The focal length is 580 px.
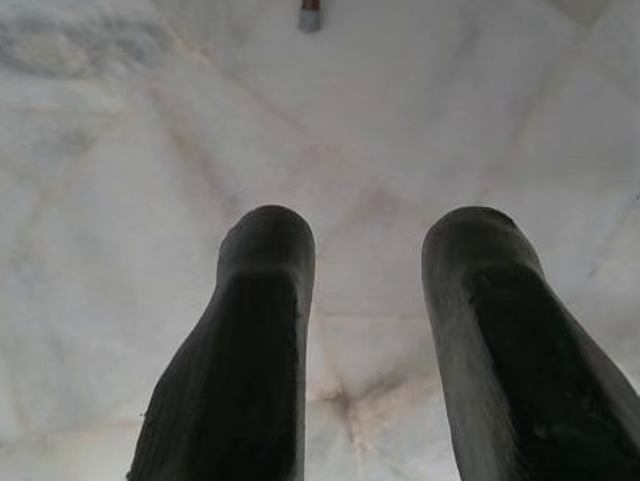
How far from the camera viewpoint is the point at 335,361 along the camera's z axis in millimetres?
667

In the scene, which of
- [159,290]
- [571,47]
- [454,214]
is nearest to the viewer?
[454,214]

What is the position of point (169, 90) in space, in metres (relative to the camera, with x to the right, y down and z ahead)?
(-0.175, -0.175, 0.689)

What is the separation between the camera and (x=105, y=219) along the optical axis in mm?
703

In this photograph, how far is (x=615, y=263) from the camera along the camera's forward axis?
24.67 inches

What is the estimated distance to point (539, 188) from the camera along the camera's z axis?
0.64m

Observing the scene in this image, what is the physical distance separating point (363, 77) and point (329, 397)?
14.10 inches

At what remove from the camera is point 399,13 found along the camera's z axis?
2.147 feet

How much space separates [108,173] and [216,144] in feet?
0.44

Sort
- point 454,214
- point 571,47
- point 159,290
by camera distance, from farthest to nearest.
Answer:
point 159,290 > point 571,47 > point 454,214

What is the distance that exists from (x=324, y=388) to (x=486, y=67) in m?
0.40

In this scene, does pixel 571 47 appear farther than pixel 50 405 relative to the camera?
No

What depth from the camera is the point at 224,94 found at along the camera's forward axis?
679mm

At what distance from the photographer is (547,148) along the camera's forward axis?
634 millimetres

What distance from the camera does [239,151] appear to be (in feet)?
2.22

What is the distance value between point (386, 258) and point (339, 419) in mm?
184

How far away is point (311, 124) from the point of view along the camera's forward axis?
66.6cm

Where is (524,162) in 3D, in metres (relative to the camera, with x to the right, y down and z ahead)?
(0.221, -0.084, 0.637)

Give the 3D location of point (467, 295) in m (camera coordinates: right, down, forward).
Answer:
(0.019, 0.007, 0.075)

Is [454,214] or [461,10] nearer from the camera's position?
[454,214]

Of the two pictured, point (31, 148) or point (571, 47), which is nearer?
point (571, 47)

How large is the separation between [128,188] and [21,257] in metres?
0.16

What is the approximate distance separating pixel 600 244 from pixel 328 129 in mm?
318
